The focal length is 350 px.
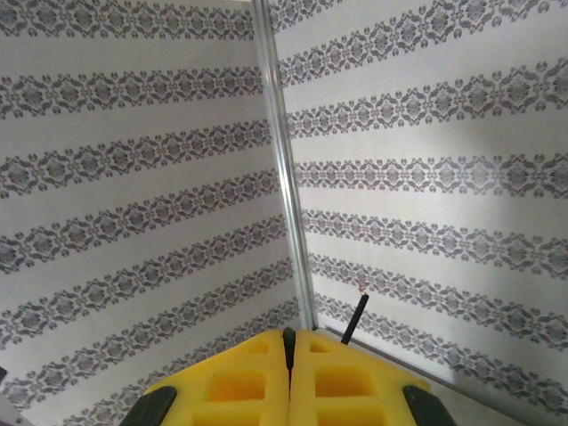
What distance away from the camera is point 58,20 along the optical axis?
641 millimetres

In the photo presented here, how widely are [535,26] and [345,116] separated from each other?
37.6 centimetres

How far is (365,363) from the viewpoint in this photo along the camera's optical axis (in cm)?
7.2

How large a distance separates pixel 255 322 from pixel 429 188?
0.598 meters

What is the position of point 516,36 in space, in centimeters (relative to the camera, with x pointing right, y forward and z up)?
(35.2, 52.7, 26.8)

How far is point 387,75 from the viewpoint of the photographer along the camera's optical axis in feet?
2.300

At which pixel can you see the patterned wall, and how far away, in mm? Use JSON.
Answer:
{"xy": [133, 177], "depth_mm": 752}

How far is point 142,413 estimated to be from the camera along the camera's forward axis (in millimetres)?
56

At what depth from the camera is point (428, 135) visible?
0.670 m

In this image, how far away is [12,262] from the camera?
25.00 inches

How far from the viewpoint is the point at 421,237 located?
0.743 metres

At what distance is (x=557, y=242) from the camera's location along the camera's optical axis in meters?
0.553

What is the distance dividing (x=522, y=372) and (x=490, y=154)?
0.413m

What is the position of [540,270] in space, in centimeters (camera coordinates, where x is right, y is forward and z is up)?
(43.2, 58.1, -9.7)

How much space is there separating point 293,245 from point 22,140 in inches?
27.11

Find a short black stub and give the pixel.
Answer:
(353,320)

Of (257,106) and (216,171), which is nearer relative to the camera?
(216,171)

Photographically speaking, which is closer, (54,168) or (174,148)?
(54,168)

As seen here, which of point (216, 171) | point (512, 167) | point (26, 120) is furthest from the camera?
point (216, 171)
